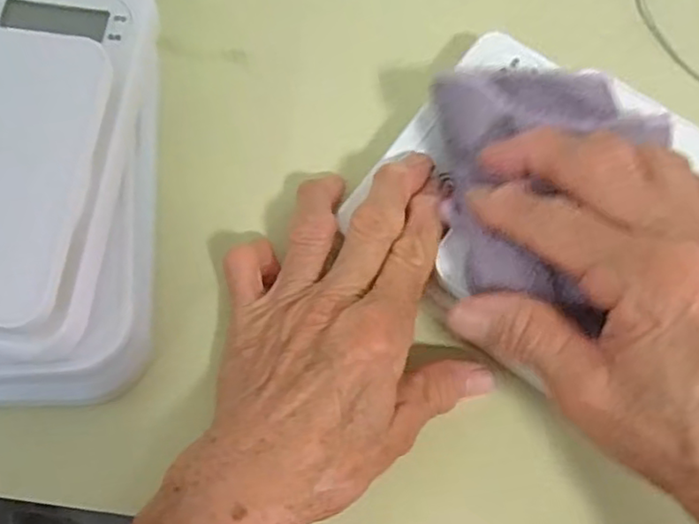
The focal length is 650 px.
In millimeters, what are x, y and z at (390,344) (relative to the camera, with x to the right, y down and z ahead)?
(14, 33, 249)

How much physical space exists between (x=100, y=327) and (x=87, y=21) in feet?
0.445

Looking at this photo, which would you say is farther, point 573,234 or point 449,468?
point 449,468

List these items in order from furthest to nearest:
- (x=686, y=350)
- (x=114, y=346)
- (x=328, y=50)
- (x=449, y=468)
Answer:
(x=328, y=50)
(x=449, y=468)
(x=114, y=346)
(x=686, y=350)

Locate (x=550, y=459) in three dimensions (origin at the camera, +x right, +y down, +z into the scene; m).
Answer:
(0.087, 0.090, 0.294)

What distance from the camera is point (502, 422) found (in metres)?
0.302

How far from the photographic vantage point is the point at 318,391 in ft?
0.785

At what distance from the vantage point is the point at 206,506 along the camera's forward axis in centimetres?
22.2

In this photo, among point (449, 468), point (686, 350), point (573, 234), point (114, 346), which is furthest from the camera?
point (449, 468)

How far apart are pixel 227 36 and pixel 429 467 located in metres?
0.245

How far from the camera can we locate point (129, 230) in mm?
279

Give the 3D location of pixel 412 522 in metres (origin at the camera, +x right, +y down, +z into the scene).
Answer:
(0.027, 0.118, 0.283)

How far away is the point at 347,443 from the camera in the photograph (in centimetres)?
23.7

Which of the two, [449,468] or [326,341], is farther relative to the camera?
[449,468]

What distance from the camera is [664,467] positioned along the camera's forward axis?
21.4 centimetres

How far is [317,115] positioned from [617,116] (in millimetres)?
137

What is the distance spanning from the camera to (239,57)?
0.358 metres

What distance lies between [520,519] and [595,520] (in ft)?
0.098

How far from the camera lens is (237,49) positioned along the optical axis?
35.9 cm

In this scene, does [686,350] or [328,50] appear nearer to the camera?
[686,350]

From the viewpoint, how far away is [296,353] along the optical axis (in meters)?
0.255

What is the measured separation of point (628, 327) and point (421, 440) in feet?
0.378

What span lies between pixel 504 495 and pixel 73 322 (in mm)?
201
